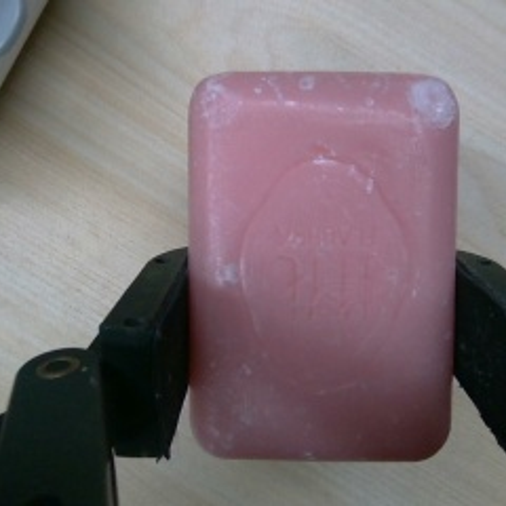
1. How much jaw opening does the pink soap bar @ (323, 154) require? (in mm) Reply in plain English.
Side to side, the width of the pink soap bar @ (323, 154) is about 50 mm.
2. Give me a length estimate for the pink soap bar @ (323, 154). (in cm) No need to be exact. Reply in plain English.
Measured end to end, the pink soap bar @ (323, 154) is approximately 7 cm.
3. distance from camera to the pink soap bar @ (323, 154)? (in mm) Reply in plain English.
In this image, the depth of the pink soap bar @ (323, 154) is roughly 84 mm.
